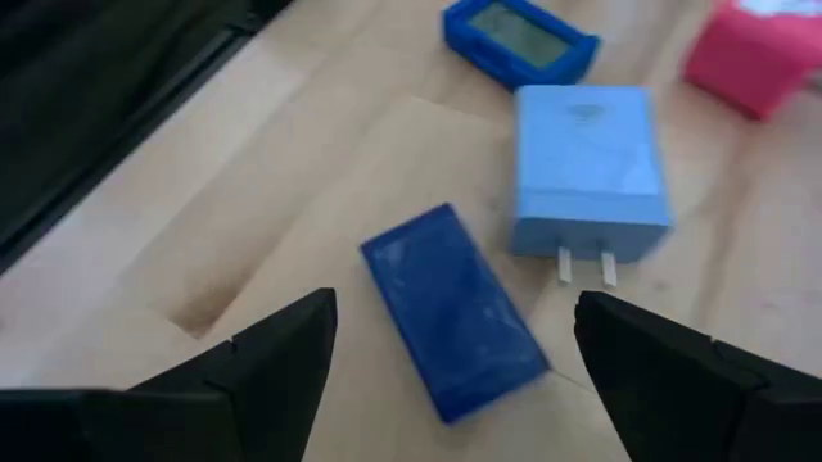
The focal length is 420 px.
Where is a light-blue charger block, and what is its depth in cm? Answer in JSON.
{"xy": [592, 191], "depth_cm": 12.5}
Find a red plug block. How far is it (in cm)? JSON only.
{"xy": [754, 59], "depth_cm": 14.7}
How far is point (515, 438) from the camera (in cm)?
12.1
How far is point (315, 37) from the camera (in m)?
0.214
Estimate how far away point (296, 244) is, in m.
0.159
